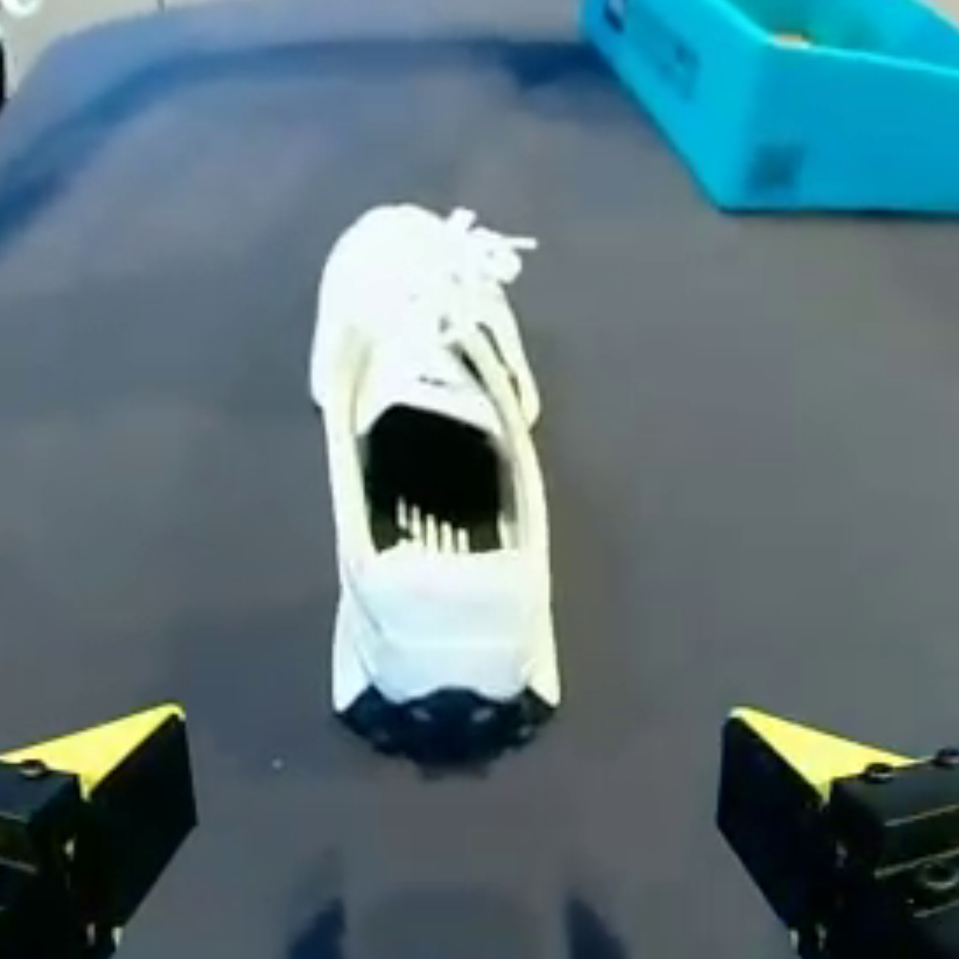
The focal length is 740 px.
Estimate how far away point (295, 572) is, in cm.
33.3
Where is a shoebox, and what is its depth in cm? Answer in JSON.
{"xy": [796, 75], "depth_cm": 40.7}
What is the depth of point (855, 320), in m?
0.438
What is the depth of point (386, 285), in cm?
31.4
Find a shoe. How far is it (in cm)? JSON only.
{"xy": [421, 379], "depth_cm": 26.5}
